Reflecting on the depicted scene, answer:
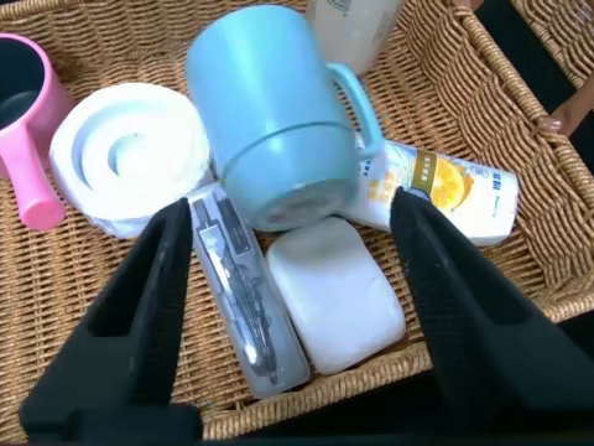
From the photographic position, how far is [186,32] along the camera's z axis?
0.32m

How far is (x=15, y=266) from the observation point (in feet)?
0.82

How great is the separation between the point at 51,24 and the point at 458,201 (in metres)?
0.30

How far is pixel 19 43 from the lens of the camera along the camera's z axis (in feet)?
0.82

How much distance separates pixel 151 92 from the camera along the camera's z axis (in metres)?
0.27

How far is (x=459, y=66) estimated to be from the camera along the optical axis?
293 mm

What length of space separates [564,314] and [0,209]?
1.146ft

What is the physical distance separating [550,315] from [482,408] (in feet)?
0.49

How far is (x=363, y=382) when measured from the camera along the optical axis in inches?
7.31

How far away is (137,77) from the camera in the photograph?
31.4 centimetres

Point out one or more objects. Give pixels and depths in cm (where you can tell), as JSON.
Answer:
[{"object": "clear case", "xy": [248, 304]}, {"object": "mug", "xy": [272, 118], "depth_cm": 15.9}, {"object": "white soap block", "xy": [334, 291], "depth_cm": 22.8}, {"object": "white round lid", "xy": [130, 149], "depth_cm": 25.9}]

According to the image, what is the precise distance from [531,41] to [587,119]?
3.36 inches

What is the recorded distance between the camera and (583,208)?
0.24 m

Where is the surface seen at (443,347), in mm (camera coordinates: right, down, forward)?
(35, 30, 98)

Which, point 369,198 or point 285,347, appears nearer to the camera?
point 285,347

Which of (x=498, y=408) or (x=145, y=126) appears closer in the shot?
(x=498, y=408)

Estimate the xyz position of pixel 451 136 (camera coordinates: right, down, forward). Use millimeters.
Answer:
(115, -65, 312)
